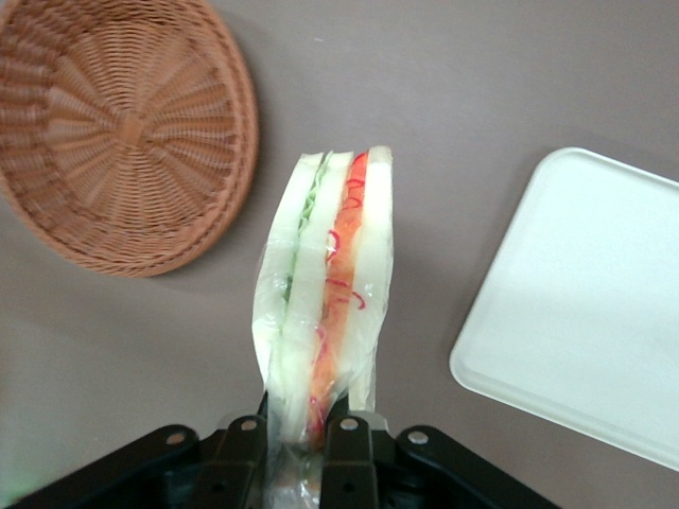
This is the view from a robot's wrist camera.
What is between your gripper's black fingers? A plastic-wrapped sandwich
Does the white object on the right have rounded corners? Yes, it does
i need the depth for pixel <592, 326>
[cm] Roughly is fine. 42 cm
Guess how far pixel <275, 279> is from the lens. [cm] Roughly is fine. 15 cm
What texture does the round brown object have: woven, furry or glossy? Woven
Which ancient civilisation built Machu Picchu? The Inca
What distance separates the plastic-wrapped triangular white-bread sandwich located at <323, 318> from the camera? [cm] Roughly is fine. 14 cm
